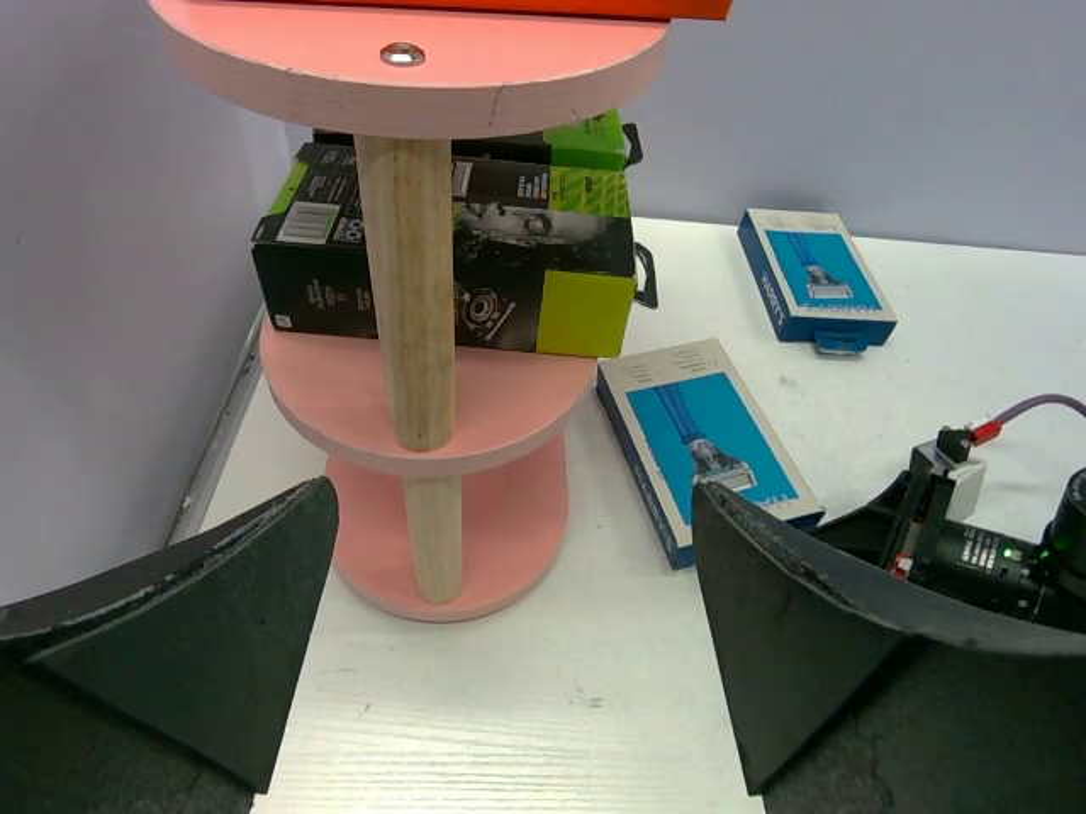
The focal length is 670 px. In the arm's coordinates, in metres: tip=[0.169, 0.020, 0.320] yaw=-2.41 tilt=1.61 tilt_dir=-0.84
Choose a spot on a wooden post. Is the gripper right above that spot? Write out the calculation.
Wooden post: at (404, 173)
Going straight down, the gripper lands at: (492, 799)
Gap right in the image: about -0.038 m
Gap up in the image: about 0.100 m
Image right, in the arm's axes = (cos(yaw), sin(yaw)) = (cos(-2.41), sin(-2.41)) = (-0.744, -0.668)
Image up, in the arm's axes = (-sin(yaw), cos(yaw)) = (0.668, -0.744)
Move = gap right * image right + gap up * image up = -0.038 * (-0.744, -0.668) + 0.100 * (0.668, -0.744) = (0.095, -0.049) m
New position = tip + move = (0.169, 0.020) + (0.095, -0.049) = (0.264, -0.029) m
Length of the move = sqrt(0.095^2 + (-0.049)^2) = 0.107 m
Lined up (within 0.02 m)? 0.107 >= 0.02, so no
